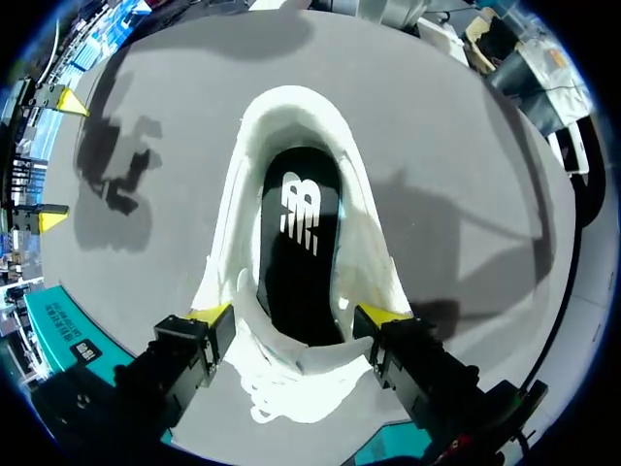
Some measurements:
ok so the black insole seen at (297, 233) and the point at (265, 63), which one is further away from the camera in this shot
The point at (265, 63)
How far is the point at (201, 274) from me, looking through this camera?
About 7.8in
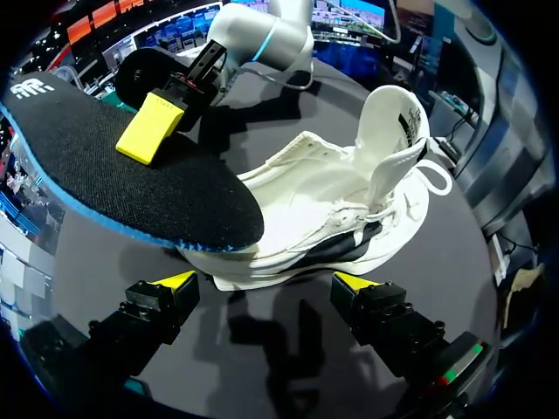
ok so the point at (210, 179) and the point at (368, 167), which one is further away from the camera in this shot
The point at (368, 167)
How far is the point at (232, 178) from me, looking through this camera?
About 4.7in
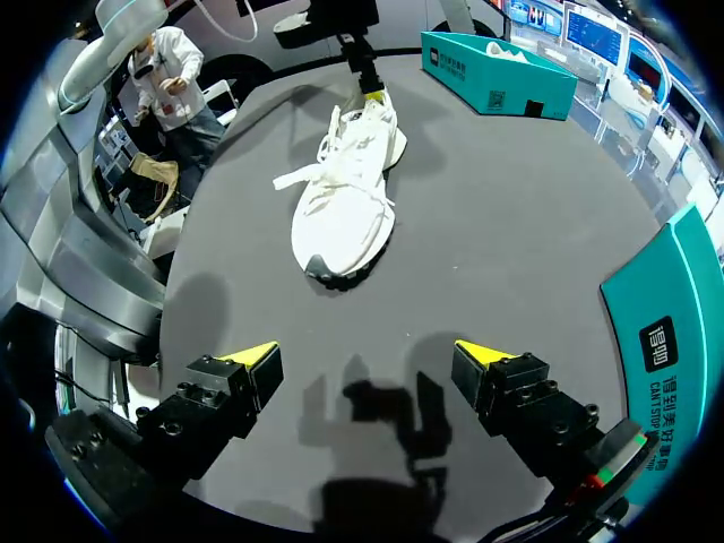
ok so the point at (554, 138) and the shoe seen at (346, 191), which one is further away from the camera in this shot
The point at (554, 138)
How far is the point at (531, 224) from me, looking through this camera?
About 10.1in
